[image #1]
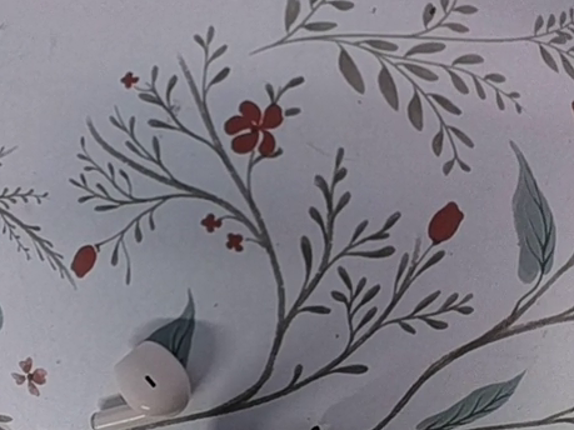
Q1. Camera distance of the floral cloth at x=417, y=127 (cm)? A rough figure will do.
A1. 9

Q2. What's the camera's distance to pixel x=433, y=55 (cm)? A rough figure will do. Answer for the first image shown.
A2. 9

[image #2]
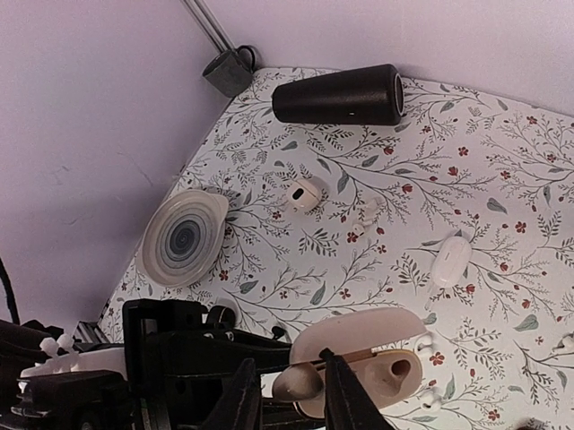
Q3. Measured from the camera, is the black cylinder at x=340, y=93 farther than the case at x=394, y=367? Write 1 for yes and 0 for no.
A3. 1

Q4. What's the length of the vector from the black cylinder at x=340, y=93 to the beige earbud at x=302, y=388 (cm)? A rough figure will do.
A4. 43

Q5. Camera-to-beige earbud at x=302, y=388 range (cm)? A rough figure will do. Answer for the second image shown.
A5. 9

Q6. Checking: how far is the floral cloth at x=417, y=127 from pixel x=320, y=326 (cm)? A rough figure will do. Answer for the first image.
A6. 5

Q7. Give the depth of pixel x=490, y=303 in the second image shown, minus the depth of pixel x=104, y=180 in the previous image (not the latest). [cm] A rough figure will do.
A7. 21

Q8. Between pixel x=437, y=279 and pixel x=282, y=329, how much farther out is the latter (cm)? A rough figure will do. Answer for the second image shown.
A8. 6

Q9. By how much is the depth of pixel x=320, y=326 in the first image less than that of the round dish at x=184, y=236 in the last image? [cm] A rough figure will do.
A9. 43

